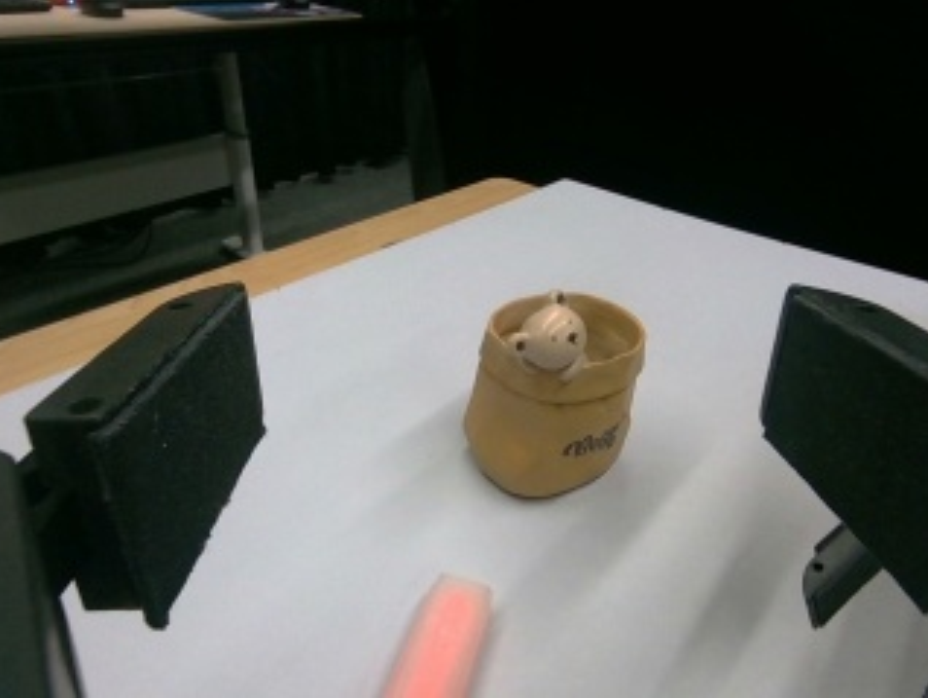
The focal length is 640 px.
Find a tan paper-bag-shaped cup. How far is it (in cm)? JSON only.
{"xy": [547, 427], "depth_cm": 29.1}
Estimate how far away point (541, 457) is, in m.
0.30
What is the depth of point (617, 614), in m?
0.26
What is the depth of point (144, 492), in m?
0.07
